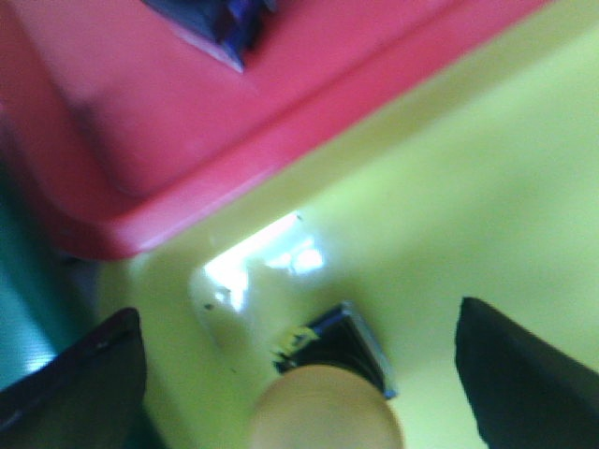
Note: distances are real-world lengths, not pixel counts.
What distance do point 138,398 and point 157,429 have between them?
0.04 meters

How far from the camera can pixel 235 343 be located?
0.19 m

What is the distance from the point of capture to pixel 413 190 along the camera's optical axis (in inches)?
7.06

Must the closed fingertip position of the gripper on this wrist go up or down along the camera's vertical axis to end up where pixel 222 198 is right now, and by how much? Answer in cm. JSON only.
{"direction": "up", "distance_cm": 3.7}

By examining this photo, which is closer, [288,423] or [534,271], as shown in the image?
[288,423]

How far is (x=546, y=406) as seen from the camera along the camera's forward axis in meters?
0.08

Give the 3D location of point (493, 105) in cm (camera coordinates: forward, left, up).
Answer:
(17.5, -7.4, 4.1)

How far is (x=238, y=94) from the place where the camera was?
0.612ft

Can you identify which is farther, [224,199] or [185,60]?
[185,60]

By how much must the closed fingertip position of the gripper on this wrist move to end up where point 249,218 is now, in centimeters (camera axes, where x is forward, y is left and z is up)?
(5.8, 2.1, 3.0)

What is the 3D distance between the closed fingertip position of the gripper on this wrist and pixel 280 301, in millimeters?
69

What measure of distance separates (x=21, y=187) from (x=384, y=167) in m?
0.13

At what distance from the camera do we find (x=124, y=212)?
0.17 m

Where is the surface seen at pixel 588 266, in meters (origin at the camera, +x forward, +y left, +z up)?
(0.172, -0.108, -0.019)

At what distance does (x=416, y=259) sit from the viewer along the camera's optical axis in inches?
7.05

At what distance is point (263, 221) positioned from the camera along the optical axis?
0.18 metres

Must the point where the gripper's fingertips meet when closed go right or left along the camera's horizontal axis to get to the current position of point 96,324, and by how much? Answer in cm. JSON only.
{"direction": "left", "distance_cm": 6.3}

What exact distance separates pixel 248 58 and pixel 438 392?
150mm

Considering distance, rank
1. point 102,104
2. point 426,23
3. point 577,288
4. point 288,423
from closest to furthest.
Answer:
point 288,423
point 426,23
point 577,288
point 102,104

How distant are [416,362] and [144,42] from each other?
0.555 feet

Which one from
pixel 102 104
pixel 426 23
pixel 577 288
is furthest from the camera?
pixel 102 104

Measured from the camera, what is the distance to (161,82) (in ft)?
0.63

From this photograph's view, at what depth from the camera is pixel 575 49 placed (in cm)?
17.1

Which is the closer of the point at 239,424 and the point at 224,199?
the point at 224,199

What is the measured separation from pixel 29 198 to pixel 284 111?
9.5 centimetres

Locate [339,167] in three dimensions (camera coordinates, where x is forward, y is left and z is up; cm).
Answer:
(17.3, -1.6, 1.7)

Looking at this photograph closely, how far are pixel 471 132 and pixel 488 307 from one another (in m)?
0.09
